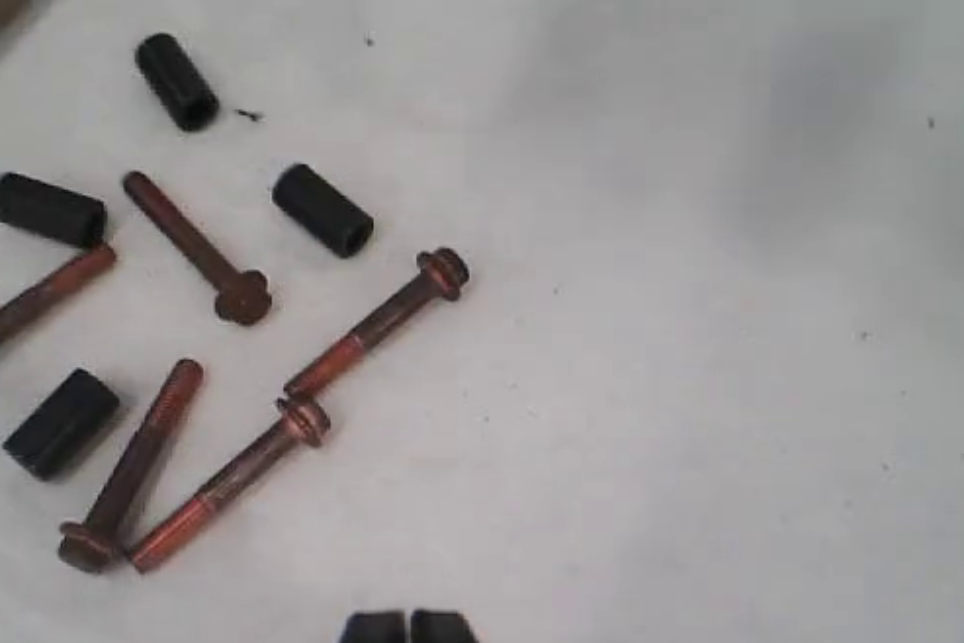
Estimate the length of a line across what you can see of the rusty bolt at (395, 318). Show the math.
Real size ~ 6.6 cm
Opposite edges: (323, 390), (458, 257)
Apparent size = sqrt((458 - 323)**2 + (390 - 257)**2) = 190 px
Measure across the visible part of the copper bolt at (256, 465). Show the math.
Real size ~ 7.2 cm
Opposite edges: (155, 567), (318, 404)
Apparent size = sqrt((318 - 155)**2 + (567 - 404)**2) = 231 px
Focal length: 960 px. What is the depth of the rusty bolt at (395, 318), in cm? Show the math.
Distance = focal length * real size / apparent size = 960 * 6.6 / 190 = 33.3 cm
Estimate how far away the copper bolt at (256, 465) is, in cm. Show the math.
Distance = focal length * real size / apparent size = 960 * 7.2 / 231 = 29.9 cm
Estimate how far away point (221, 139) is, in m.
0.373
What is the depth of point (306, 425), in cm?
30.8
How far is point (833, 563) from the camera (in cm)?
31.1
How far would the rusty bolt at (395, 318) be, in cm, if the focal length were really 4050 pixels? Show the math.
Distance = focal length * real size / apparent size = 4050 * 6.6 / 190 = 140.7 cm
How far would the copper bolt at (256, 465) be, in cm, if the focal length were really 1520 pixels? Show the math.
Distance = focal length * real size / apparent size = 1520 * 7.2 / 231 = 47.4 cm
